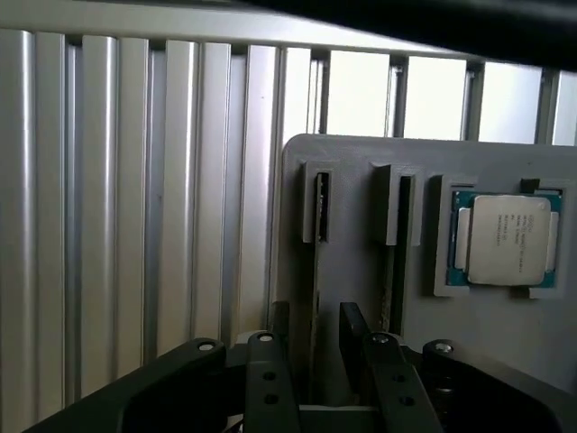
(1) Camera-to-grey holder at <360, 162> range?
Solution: roughly 0.175 m
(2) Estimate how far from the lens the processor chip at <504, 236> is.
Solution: roughly 0.165 m
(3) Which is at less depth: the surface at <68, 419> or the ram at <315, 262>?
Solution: the surface at <68, 419>
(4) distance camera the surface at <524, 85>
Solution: roughly 0.184 m
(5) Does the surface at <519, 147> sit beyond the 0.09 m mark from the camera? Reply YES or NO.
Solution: YES
